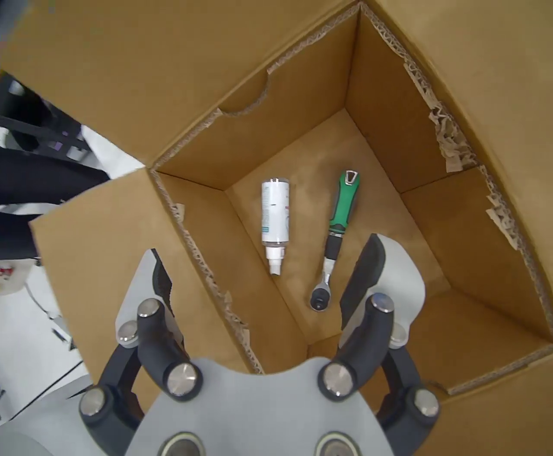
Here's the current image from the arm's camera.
Up or down in the image: which way must the small bottle move to reach the cardboard box at 223,97?
up
Is the small bottle over 9 cm across? Answer yes or no.
no
Seen from the camera, does the cardboard box at 223,97 have to move closer or farther to get over to the small bottle?
farther
